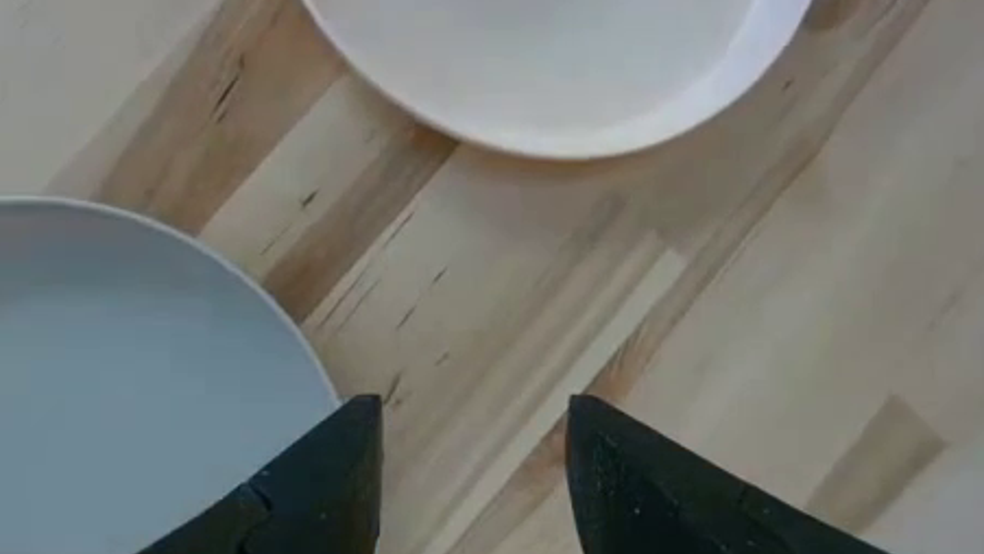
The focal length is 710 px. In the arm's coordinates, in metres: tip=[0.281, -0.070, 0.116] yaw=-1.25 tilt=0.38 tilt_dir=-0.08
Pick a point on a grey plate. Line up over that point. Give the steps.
Grey plate: at (25, 378)
Where the gripper would land: (392, 361)
Offset right in the image ≈ -0.115 m
Offset up in the image ≈ -0.004 m
Image right, in the arm's axes = (cos(yaw), sin(yaw)) = (cos(-1.25), sin(-1.25)) = (0.315, -0.949)
Image up, in the arm's axes = (-sin(yaw), cos(yaw)) = (0.949, 0.315)
Move = offset right × image right + offset up × image up = -0.115 × (0.315, -0.949) + (-0.004) × (0.949, 0.315) = (-0.040, 0.108) m
Goal = tip + move = (0.281, -0.070) + (-0.040, 0.108) = (0.241, 0.038) m
Distance to move = √((-0.040)² + 0.108²) = 0.115 m
Lined up before moving (within 0.02 m)? 0.115 ≥ 0.02, so no
